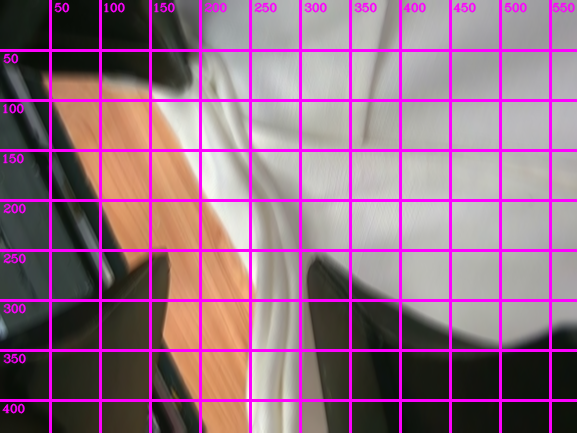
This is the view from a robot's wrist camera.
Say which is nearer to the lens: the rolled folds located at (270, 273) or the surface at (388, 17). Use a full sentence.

Between the rolled folds located at (270, 273) and the surface at (388, 17), the lens is nearest to the surface at (388, 17).

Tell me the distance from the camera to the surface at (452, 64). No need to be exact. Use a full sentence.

The surface at (452, 64) is at a depth of 16 centimetres.

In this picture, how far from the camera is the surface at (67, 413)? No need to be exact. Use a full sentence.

The surface at (67, 413) is at a depth of 6 centimetres.

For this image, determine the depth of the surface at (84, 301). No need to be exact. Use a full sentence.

The surface at (84, 301) lies at roughly 9 centimetres from the camera.

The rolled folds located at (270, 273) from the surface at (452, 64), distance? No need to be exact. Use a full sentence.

The rolled folds located at (270, 273) and the surface at (452, 64) are 12 centimetres apart.

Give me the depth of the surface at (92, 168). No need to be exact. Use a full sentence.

The distance from the camera to the surface at (92, 168) comes out to 24 centimetres.

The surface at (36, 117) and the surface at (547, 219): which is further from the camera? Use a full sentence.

Between the surface at (36, 117) and the surface at (547, 219), the one lying at greater depth is the surface at (36, 117).

